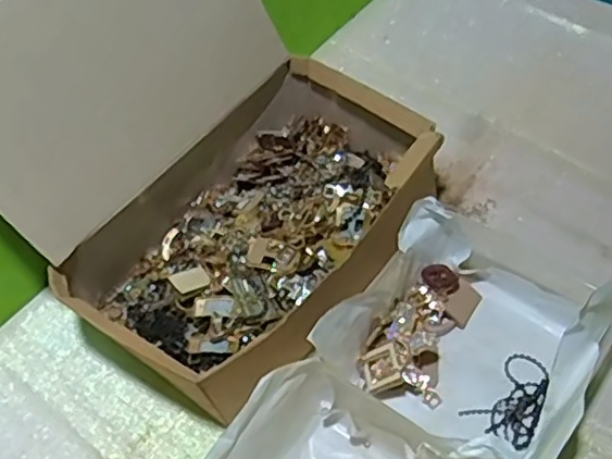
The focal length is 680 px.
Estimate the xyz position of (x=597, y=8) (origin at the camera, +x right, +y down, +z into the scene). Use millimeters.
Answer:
(346, -262, 796)

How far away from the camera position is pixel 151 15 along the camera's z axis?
0.632m

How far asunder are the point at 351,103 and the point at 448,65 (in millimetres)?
190

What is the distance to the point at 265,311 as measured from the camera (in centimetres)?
61.6

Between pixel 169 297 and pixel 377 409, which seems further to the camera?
pixel 169 297

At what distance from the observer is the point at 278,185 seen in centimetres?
71.7

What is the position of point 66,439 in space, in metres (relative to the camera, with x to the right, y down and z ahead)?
(-0.214, 0.191, 0.629)

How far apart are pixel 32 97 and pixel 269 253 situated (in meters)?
0.238

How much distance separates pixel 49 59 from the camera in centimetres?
60.0

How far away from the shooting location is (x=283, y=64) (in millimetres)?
698

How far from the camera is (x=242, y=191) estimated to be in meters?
0.730

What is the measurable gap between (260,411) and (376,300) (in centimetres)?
13.9

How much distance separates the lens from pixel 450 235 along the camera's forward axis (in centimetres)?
63.1

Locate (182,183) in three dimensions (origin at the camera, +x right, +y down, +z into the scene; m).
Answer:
(-0.123, -0.046, 0.702)

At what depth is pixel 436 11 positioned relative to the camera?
0.850 meters

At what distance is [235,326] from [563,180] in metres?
0.376

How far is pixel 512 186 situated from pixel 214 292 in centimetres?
32.8

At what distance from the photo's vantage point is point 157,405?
63.4 cm

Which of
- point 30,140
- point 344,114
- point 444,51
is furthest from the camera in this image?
point 444,51

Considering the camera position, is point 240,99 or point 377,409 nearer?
point 377,409

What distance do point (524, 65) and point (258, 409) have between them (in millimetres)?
520

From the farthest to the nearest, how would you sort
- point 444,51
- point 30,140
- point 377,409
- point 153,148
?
point 444,51
point 153,148
point 30,140
point 377,409

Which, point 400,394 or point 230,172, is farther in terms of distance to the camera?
point 230,172
